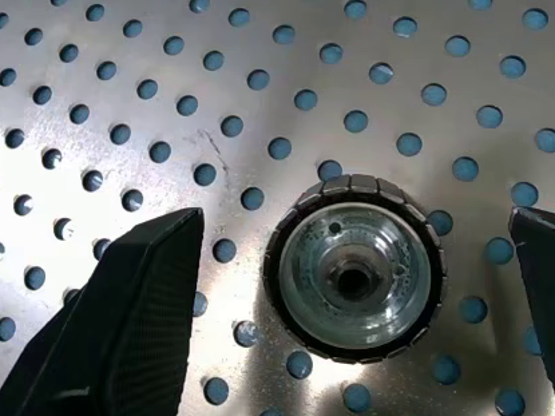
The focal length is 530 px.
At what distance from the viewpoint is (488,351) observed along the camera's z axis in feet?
0.439

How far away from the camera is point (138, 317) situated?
7.1 cm

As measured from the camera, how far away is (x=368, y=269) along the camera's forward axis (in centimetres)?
12.1

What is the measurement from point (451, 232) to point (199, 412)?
83 millimetres

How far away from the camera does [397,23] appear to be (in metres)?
0.163

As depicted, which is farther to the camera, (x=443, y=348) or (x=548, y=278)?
(x=443, y=348)

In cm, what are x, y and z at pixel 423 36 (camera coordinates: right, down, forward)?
(4.5, -5.3, 15.7)

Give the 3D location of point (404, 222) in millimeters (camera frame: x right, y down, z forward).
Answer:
(29, 3, 120)

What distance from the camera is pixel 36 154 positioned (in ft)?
0.573

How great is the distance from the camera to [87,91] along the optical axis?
176 mm

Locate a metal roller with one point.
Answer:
(353,268)

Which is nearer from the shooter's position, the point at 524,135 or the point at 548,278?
the point at 548,278

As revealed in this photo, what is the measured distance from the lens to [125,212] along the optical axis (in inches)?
6.48

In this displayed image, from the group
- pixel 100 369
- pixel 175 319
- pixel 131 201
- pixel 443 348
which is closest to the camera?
pixel 100 369

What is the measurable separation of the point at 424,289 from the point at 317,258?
0.99 inches

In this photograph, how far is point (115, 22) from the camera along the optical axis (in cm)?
18.1

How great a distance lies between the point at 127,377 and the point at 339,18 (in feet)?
0.433

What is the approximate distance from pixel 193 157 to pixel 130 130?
2.6 centimetres
